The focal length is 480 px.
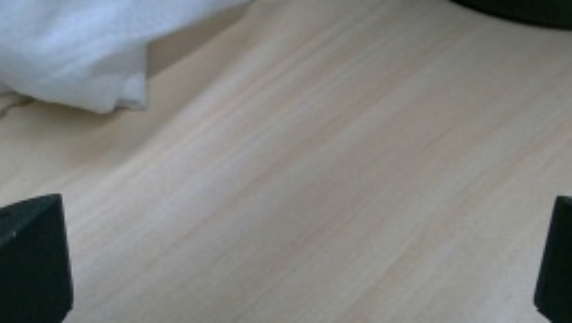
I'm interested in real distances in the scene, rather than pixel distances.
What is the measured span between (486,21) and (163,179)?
5.94 inches

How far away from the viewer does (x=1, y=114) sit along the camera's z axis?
6.13 inches

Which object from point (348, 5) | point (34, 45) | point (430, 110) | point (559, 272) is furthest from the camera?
point (348, 5)

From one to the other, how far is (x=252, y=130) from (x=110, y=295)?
7.0 centimetres

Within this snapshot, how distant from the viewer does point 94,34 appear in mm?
136

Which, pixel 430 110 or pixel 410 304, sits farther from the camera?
pixel 430 110

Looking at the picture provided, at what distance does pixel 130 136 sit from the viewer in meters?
0.157

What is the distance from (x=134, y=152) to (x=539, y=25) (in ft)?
0.576

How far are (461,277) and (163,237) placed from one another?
89 mm

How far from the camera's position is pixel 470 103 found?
0.600ft

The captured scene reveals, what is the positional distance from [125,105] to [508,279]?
132 mm

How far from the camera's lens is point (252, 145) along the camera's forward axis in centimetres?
16.1

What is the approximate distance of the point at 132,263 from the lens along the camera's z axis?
5.27 inches

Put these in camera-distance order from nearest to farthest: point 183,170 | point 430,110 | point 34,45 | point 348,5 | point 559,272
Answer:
point 559,272 < point 34,45 < point 183,170 < point 430,110 < point 348,5

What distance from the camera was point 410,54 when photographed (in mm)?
194

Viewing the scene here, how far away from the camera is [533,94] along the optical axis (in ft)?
0.620

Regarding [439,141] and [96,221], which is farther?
[439,141]

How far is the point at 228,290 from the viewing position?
13.3 centimetres

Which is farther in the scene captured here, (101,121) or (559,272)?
(101,121)

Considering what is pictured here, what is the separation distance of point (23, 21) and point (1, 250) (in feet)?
0.283

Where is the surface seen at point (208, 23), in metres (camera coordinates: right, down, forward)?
(-0.031, -0.054, 0.190)

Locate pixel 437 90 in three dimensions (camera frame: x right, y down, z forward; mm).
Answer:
(56, -26, 185)

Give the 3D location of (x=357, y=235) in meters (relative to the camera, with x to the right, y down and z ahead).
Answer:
(0.021, 0.022, 0.147)
